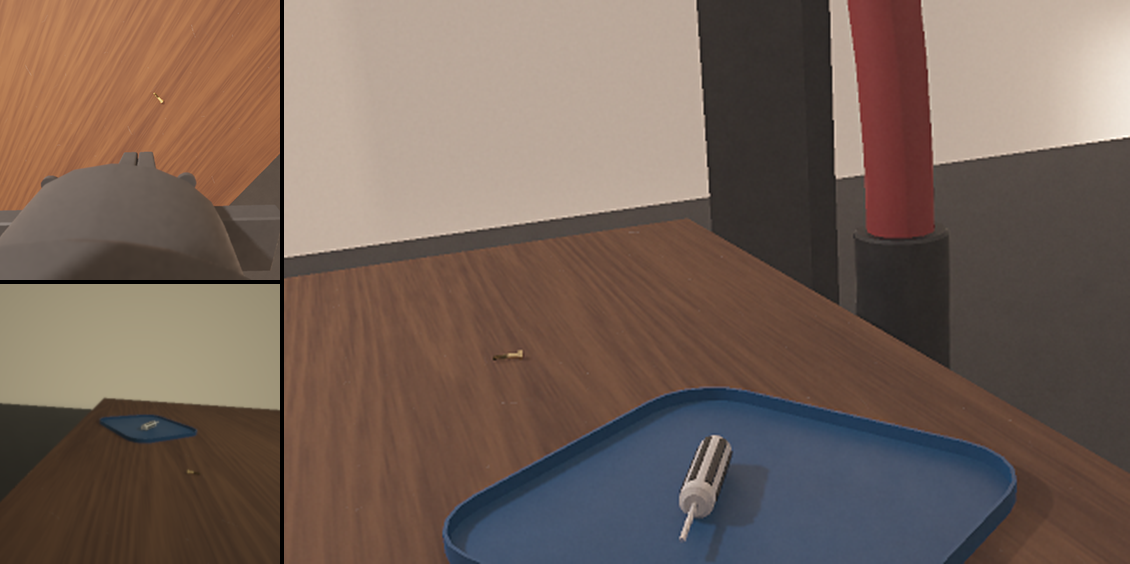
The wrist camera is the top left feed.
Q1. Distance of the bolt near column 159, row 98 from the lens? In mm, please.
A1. approx. 393 millimeters

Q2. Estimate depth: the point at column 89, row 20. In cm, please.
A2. approx. 35.8 centimeters

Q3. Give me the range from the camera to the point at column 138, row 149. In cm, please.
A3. approx. 44.3 centimeters

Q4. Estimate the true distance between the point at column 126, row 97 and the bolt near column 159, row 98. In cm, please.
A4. approx. 6.0 centimeters

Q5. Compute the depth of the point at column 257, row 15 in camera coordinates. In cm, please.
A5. approx. 33.2 centimeters

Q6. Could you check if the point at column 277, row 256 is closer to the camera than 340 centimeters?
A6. yes

